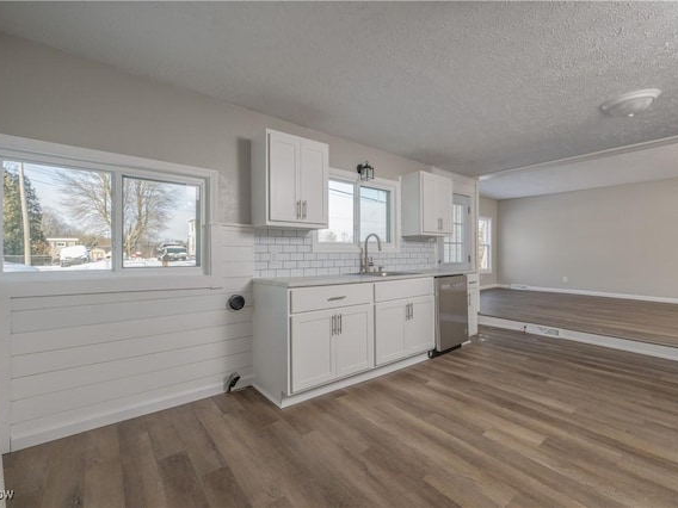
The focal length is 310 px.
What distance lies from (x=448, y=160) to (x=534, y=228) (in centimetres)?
592

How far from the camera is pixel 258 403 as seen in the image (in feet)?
8.10

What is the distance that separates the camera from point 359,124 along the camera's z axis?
3213mm

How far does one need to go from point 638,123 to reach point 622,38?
179cm

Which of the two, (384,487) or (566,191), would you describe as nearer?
(384,487)

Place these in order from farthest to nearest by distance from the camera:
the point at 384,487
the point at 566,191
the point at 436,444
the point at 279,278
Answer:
the point at 566,191, the point at 279,278, the point at 436,444, the point at 384,487

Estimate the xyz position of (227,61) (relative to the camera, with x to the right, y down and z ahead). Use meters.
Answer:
(-0.79, -1.36, 2.16)

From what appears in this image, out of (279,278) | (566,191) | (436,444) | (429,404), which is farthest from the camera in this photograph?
(566,191)

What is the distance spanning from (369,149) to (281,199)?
1.68m

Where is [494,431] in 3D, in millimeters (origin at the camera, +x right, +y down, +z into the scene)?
(1039, 1186, 2110)

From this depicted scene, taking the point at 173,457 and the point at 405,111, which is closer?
the point at 173,457

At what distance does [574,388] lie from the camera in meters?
2.79

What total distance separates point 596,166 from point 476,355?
4668 millimetres

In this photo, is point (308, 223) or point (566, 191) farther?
point (566, 191)

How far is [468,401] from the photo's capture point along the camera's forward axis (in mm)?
2534

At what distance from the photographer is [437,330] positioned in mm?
3625

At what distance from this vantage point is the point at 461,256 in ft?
17.5

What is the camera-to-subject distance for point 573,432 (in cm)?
211

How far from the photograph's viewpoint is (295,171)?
109 inches

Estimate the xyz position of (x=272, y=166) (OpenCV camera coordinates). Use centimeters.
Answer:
(-57, -76, 265)

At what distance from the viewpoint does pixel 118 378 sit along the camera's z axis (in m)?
2.18

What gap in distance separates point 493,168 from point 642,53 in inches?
112

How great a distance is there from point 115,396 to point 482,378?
308 cm
